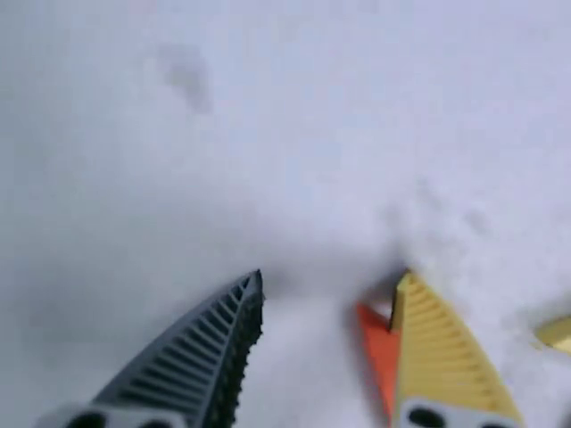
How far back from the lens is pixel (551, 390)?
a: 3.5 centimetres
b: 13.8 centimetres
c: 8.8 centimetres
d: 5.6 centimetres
b
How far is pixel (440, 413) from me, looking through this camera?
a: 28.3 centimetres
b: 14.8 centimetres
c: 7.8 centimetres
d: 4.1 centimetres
c
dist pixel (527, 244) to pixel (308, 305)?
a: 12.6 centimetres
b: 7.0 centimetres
b
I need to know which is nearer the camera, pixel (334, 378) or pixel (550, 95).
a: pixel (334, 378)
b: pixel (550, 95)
b
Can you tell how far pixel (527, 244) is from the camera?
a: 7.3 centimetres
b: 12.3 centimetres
b
